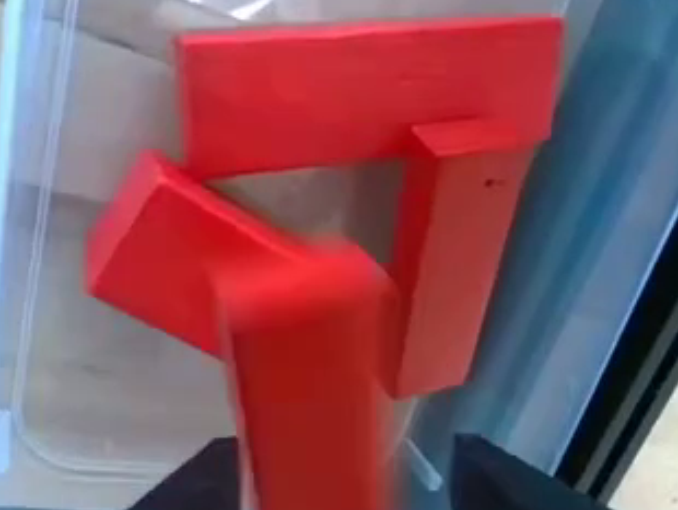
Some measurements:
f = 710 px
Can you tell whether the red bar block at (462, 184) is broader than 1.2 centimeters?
yes
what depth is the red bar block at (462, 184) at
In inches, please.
6.4
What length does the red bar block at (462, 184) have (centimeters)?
7.2
